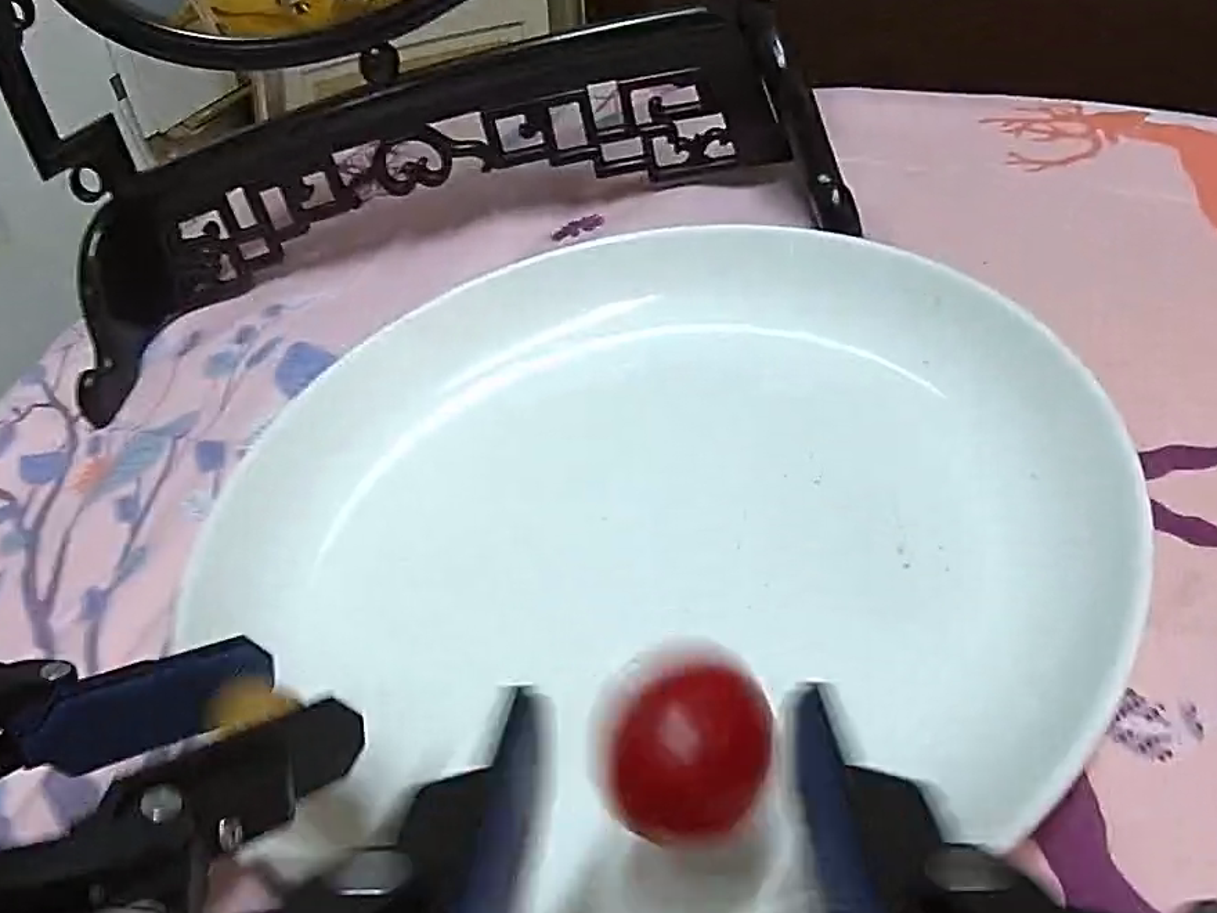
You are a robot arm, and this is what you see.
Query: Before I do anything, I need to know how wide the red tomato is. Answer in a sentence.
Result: I'd put it at 0.9 inches.
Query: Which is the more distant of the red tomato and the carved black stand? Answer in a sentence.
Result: I think the carved black stand.
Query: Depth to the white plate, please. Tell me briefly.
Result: 9.7 inches.
